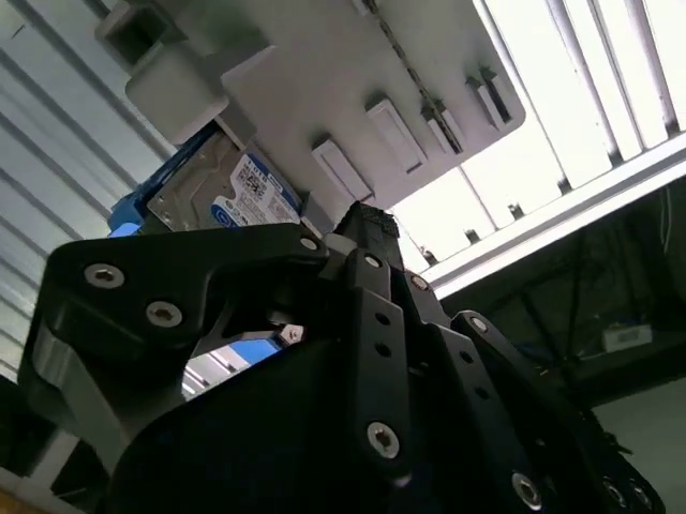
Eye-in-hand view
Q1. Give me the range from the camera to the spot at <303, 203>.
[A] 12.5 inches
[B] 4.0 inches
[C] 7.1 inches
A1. [A] 12.5 inches

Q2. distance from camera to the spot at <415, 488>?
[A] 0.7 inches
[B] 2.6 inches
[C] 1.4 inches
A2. [B] 2.6 inches

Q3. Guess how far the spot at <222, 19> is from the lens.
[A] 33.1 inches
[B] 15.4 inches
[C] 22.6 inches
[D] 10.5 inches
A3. [D] 10.5 inches

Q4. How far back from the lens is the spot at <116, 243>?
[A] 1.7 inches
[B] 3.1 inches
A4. [B] 3.1 inches

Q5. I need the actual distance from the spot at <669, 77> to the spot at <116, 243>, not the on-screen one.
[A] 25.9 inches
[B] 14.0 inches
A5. [B] 14.0 inches

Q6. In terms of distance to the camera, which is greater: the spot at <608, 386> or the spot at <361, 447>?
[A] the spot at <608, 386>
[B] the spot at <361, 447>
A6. [A] the spot at <608, 386>

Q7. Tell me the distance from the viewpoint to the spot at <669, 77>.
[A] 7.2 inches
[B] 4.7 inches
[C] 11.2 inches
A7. [C] 11.2 inches

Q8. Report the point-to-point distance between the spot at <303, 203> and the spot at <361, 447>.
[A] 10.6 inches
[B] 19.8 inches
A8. [A] 10.6 inches

